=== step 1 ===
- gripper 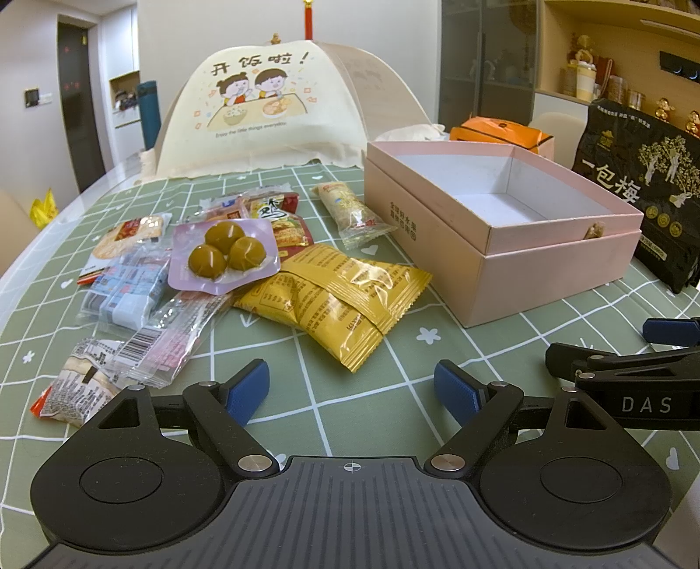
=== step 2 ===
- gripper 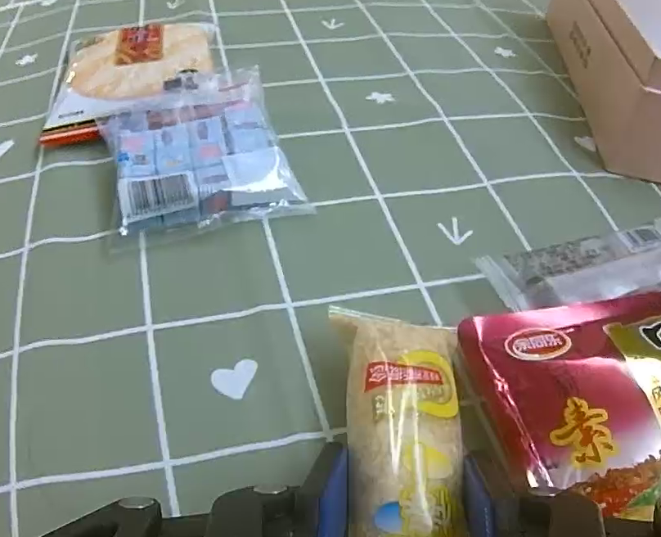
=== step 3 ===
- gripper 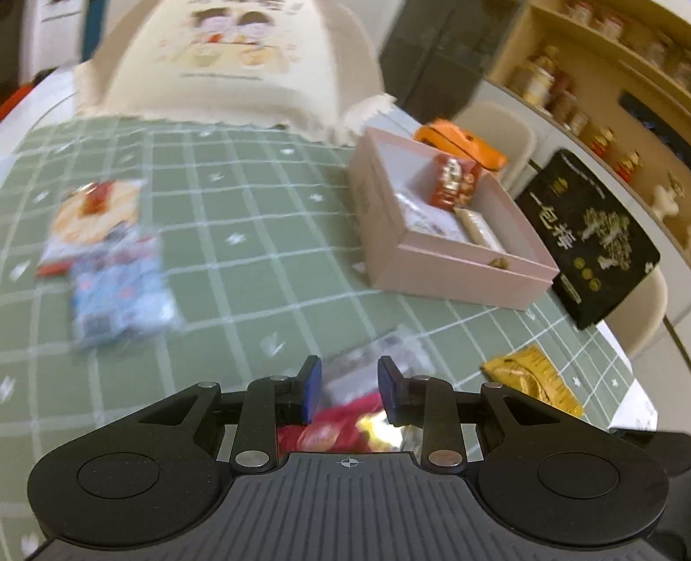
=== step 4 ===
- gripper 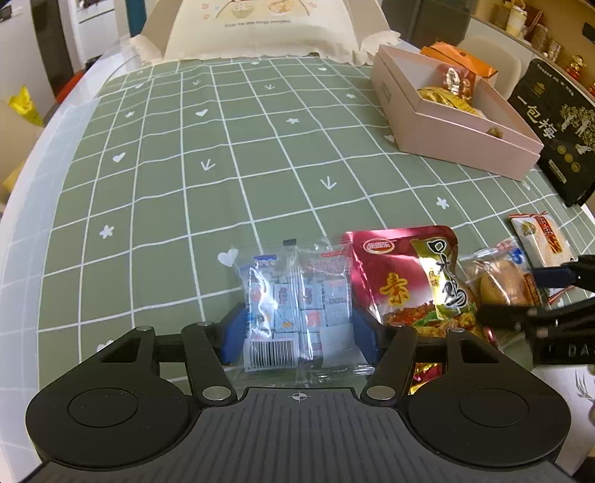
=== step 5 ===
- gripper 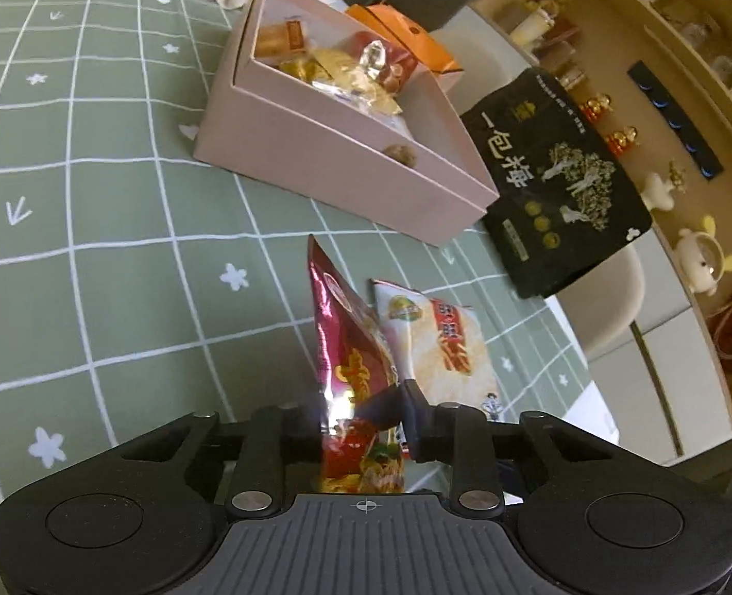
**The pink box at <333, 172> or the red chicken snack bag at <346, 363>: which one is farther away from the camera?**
pink box

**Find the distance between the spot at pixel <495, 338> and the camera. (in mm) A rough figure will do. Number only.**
291

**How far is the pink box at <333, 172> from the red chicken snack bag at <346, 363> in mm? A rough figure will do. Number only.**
138

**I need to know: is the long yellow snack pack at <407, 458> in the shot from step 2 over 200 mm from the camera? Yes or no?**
no

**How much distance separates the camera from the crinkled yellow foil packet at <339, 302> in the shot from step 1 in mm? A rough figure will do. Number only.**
173

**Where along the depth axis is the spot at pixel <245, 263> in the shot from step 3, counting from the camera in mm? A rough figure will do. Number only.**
243

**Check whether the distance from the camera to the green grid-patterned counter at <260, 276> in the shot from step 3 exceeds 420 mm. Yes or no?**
no

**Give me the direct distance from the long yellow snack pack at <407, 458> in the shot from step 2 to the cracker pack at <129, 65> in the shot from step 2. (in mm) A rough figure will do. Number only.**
238

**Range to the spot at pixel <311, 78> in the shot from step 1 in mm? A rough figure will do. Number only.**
452

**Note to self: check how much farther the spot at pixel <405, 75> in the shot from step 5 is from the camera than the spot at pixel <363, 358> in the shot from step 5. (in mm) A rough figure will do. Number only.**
223

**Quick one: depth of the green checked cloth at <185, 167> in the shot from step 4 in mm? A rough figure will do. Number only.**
231

